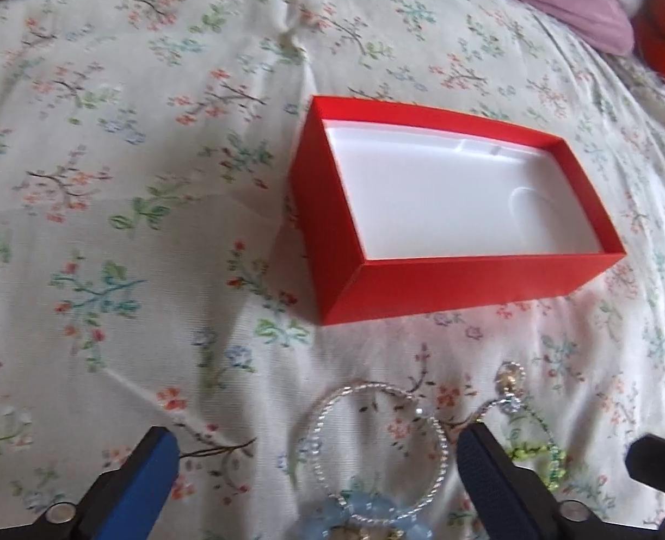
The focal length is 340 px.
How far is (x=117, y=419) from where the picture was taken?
0.136m

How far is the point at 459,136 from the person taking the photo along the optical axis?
0.214 metres

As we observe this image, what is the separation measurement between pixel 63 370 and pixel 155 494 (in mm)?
91

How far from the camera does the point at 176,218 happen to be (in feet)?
0.592

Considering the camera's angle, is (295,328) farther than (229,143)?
No

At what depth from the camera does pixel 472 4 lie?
34.0cm

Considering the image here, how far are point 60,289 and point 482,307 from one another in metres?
0.221

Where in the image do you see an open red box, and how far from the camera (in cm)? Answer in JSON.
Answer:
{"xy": [460, 286], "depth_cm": 17.6}

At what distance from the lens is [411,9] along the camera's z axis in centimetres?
30.7

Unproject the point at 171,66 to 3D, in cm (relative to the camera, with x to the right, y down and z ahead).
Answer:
(-10.5, -13.9, 22.5)

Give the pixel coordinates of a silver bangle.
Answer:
(376, 454)

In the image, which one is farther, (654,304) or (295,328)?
(654,304)

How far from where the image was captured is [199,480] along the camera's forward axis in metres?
0.136

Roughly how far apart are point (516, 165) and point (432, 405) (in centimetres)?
15.8

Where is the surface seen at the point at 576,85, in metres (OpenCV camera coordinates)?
(0.278, -0.221, 0.359)

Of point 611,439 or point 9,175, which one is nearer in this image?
point 9,175

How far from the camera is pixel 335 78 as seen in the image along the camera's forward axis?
26.2cm

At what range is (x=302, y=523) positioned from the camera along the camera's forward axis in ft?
0.465

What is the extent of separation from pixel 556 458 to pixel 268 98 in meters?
0.281
